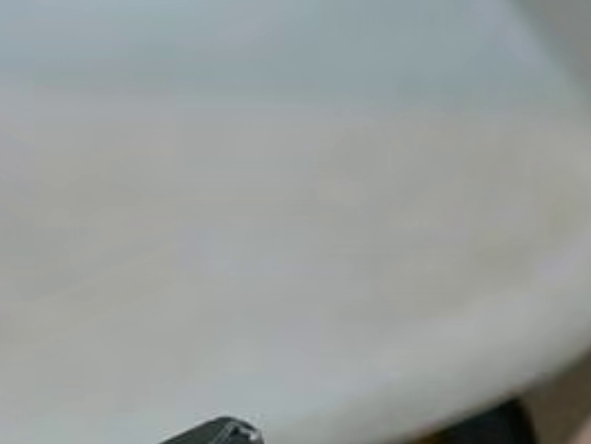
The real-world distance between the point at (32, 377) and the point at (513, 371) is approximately 22.9 cm.
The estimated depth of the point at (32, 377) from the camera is 43.1 cm.
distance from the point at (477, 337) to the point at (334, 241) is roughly 10.2 cm
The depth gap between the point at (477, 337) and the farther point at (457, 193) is 8.5 cm.
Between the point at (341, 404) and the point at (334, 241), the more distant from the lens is the point at (334, 241).
